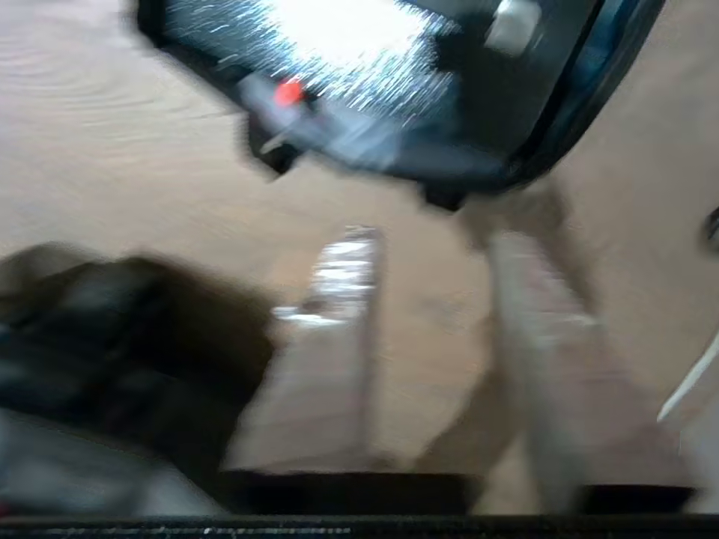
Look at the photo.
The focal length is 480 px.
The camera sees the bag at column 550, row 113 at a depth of thirty-four centimetres.
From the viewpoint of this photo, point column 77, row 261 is fifty-nine centimetres away.
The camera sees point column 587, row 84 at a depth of thirty-two centimetres.
